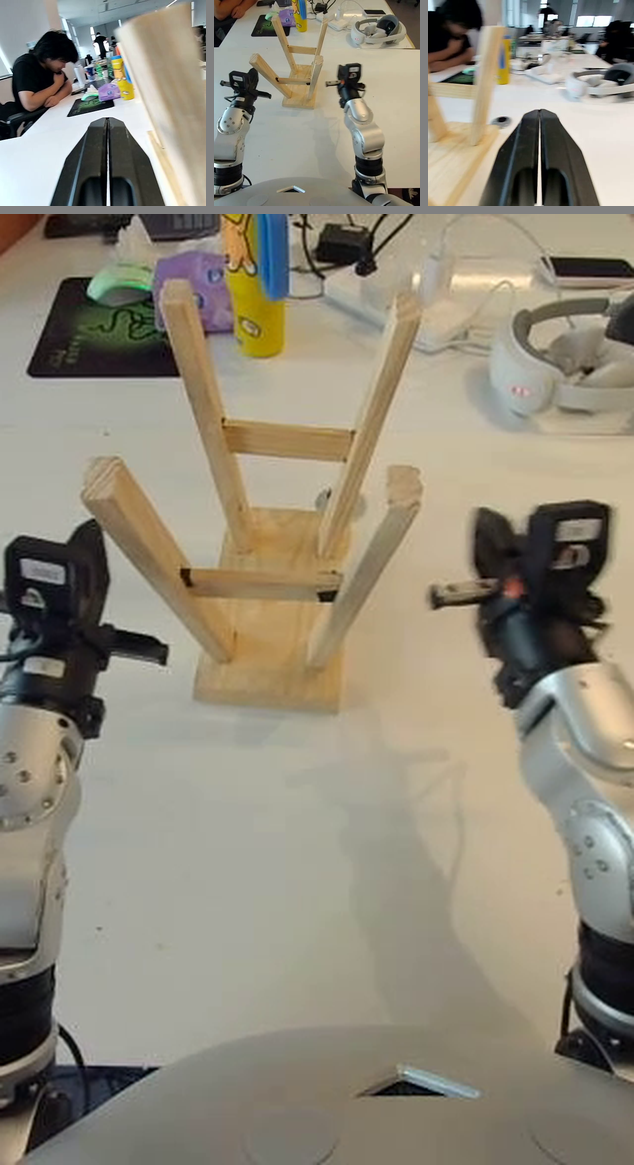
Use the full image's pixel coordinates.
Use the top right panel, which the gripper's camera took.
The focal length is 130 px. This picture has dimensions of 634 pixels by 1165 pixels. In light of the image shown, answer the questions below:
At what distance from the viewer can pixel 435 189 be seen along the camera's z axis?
176mm

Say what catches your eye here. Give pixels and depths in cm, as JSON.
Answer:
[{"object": "small dark disc", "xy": [500, 121], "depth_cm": 37.9}]

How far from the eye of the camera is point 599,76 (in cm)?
56.0

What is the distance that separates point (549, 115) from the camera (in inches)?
3.11

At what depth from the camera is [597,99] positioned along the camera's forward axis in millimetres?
478

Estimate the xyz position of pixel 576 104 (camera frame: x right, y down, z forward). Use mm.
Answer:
(163, 4, 462)

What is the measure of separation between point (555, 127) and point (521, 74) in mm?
747

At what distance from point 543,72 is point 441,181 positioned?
60.0cm

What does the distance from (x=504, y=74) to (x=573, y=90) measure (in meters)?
0.33

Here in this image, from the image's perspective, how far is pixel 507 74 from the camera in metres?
0.63

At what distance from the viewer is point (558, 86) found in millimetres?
609

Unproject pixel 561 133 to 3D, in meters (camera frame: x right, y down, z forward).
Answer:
(0.016, 0.016, 0.065)

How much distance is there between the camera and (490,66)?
19.1cm

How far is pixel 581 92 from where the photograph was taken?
457 millimetres

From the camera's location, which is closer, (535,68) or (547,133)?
(547,133)

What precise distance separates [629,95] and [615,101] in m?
0.05
